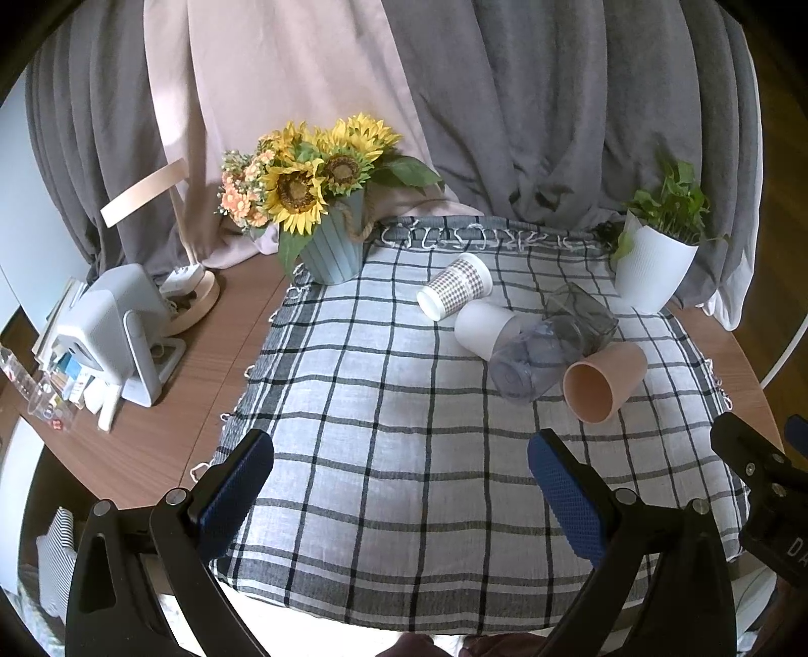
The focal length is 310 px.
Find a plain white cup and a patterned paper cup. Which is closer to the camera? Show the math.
Plain white cup: pixel (484, 327), depth ~ 34.9 cm
Patterned paper cup: pixel (464, 281), depth ~ 41.6 cm
Comparison: 34.9 < 41.6
Closer to the camera: plain white cup
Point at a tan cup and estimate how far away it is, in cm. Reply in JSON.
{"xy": [612, 379], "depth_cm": 26.4}
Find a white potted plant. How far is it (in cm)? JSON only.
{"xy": [660, 265], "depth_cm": 34.8}
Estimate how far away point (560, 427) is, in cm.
30.9
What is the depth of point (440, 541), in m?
0.243
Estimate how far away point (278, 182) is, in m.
0.326
